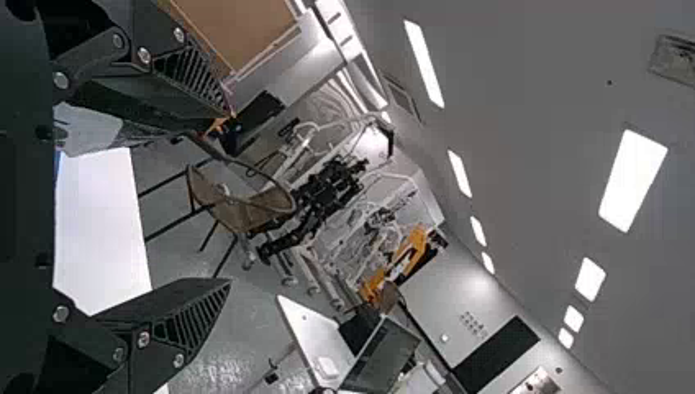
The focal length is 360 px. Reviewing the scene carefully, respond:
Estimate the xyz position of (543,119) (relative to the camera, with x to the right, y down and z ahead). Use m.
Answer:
(1.644, -0.660, 3.060)

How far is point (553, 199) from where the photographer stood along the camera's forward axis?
12.765ft

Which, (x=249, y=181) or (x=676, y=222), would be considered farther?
(x=249, y=181)

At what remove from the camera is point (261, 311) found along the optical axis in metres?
2.703

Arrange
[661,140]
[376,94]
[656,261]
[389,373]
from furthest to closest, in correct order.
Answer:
1. [376,94]
2. [656,261]
3. [661,140]
4. [389,373]

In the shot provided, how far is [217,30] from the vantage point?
335.9cm

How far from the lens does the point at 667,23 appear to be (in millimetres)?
1714

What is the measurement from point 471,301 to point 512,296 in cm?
89.9

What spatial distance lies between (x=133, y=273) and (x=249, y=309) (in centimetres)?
222.8

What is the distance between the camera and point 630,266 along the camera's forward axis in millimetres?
3503

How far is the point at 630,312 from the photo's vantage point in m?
4.191

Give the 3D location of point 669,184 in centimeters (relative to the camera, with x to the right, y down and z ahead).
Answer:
(213.8, -7.2, 238.5)

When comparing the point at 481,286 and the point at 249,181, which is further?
the point at 481,286

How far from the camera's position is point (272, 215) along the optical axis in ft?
7.085

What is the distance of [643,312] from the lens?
3936 mm

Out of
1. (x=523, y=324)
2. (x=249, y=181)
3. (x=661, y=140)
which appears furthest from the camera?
(x=523, y=324)

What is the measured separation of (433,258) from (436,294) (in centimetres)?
81.7

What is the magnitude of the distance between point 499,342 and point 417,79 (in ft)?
19.518

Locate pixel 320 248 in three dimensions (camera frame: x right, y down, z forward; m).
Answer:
(-0.502, 0.820, 5.486)

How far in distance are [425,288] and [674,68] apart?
6.915 m

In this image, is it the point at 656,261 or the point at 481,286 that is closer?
the point at 656,261

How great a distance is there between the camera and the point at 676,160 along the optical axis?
2204 mm

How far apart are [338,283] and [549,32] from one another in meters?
4.044
